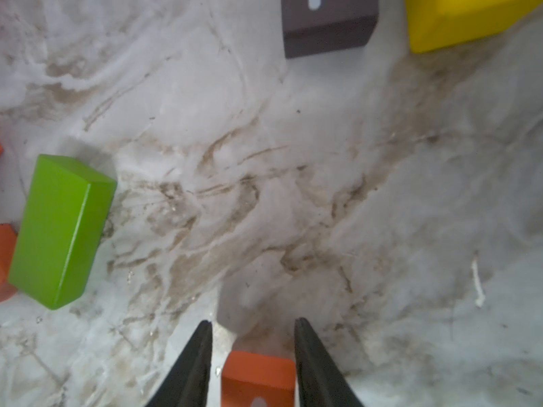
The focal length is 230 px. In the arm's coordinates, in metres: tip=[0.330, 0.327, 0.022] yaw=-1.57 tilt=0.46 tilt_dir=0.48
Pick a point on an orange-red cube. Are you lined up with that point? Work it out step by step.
Orange-red cube: pixel (258, 378)
Spot straight below the gripper: (258, 325)
Error right in the picture ≈ 0.004 m
Error up in the picture ≈ -0.006 m
Picture right, in the arm's axes = (cos(yaw), sin(yaw)) = (cos(-1.57), sin(-1.57)) = (0.001, -1.000)
Picture up, in the arm's axes = (-sin(yaw), cos(yaw)) = (1.000, 0.001)
Move = error right × picture right + error up × picture up = 0.004 × (0.001, -1.000) + (-0.006) × (1.000, 0.001) = (-0.006, -0.004) m
Target = tip + move = (0.330, 0.327) + (-0.006, -0.004) = (0.324, 0.323) m
Length of the move = √((-0.006)² + (-0.004)²) = 0.007 m
Lined up (within 0.02 m)? 0.007 < 0.02, so yes
